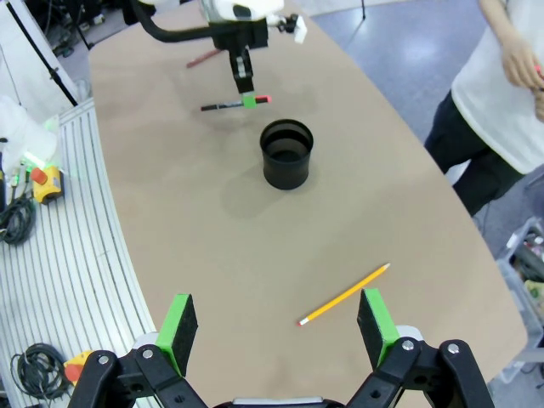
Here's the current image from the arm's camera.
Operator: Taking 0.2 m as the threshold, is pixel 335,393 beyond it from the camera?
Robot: yep
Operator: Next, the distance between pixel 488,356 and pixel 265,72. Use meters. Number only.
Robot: 0.743
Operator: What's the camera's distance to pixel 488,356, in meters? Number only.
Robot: 0.421
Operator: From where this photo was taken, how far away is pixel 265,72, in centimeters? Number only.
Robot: 64.6
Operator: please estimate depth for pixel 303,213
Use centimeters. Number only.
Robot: 52.8
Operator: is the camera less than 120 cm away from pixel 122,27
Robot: nope
